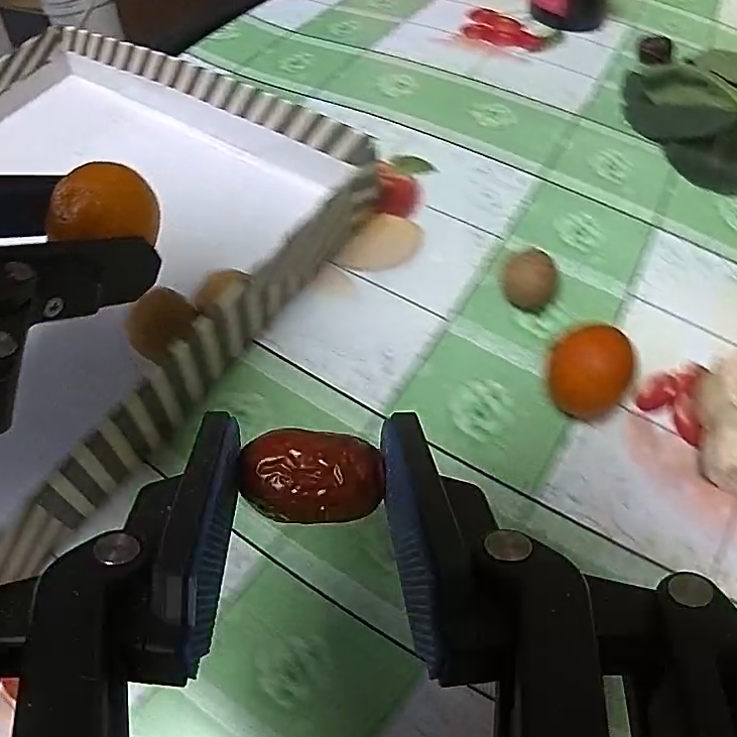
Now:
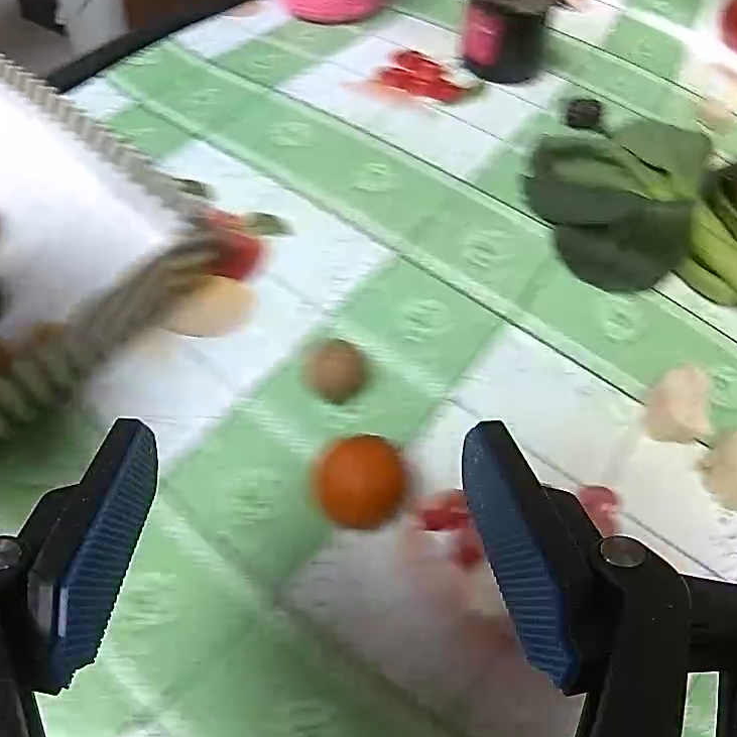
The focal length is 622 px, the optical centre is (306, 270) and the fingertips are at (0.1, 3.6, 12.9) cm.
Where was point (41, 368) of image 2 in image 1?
[236, 316]
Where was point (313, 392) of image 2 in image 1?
[509, 305]
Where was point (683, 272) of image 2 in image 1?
out of view
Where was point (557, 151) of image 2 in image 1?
[648, 80]
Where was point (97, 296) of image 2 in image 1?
[289, 235]
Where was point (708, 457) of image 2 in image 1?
out of view
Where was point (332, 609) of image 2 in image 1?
[586, 500]
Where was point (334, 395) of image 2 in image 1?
[531, 305]
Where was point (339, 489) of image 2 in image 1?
[584, 373]
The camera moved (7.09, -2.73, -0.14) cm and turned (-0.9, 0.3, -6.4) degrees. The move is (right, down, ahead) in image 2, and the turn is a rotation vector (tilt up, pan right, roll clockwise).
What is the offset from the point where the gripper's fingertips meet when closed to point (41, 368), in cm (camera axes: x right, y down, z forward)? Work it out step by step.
In image 1: (236, 316)
Lens distortion: too large to triangulate
Depth ≈ 20.7 cm
Right of the camera ≈ -9.5 cm
Down from the camera ≈ 3.5 cm
Offset = (right, down, depth) − fingertips = (-9.5, 3.5, 20.7) − (0.1, 3.6, 12.9) = (-9.6, -0.1, 7.8) cm
Between the fingers? no
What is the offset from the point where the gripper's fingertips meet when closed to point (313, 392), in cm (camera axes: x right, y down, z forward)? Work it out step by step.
In image 1: (509, 305)
Lens distortion: small
Without the rotation = (509, 305) rotated by (0.9, -0.3, 6.4) degrees = (501, 317)
Disparity in x = 501 − 313 = 188 px
Pixels from centre = 501 − 306 = 195 px
Depth = (focal length × move right − pixels from centre × move ahead) / disparity = (622 × 7.09 − 195 × (-0.14)) / 188 = (4409.98 − (-27.3)) / 188 = 4437.28 / 188 = 23.6 cm
Right of the camera = (x − centre x) × depth / focal length = (313 − 306) × 23.6 / 622 = 0.3 cm
Down from the camera = (y − centre y) × depth / focal length = (392 − 270) × 23.6 / 622 = 4.6 cm
Offset = (right, down, depth) − fingertips = (0.3, 4.6, 23.6) − (0.1, 3.6, 12.9) = (0.2, 1.0, 10.7) cm
Between the fingers? no
